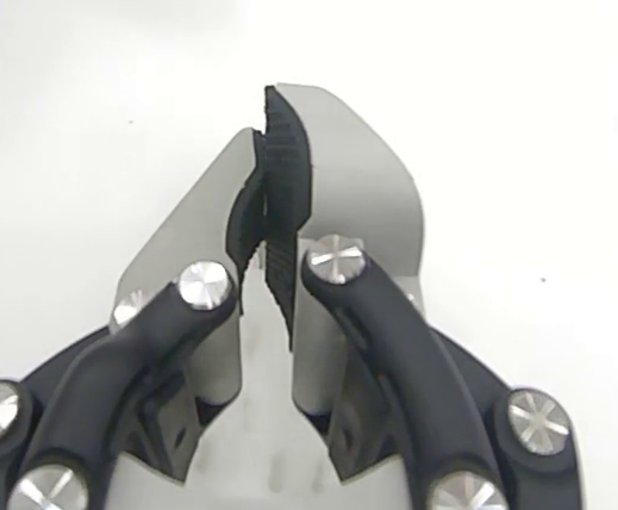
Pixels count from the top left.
### Let me know the depth of point (x=175, y=44).
~29.8cm

### I'd like the distance from the camera to point (x=393, y=55).
~30.2cm

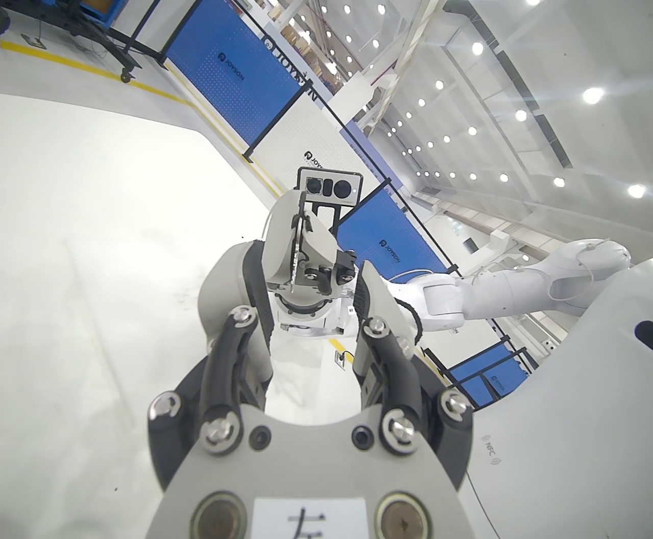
### Let me know the depth of point (x=407, y=157).
~710.1cm

### I'd like the distance from the camera to point (x=148, y=175).
~38.8cm

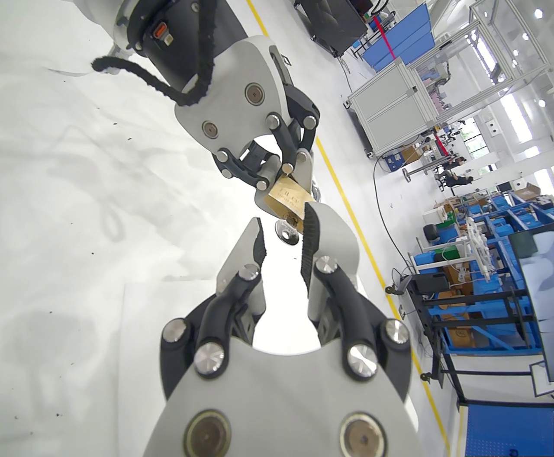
### Let me know the depth of point (x=386, y=79).
~251.7cm

### I'd like the distance from the camera to point (x=100, y=272).
~18.6cm

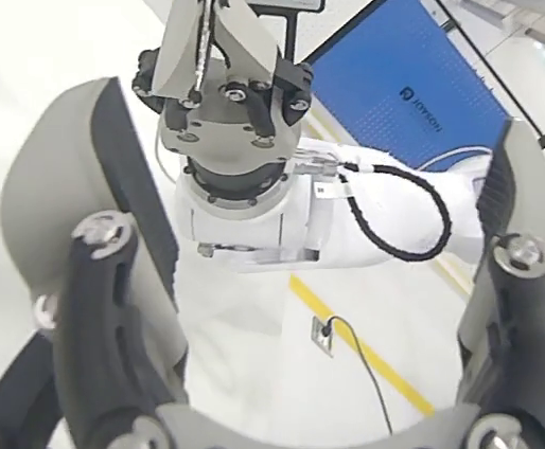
### Let me know the depth of point (x=393, y=355).
~250.5cm

### I'd like the distance from the camera to point (x=540, y=94).
~583.6cm

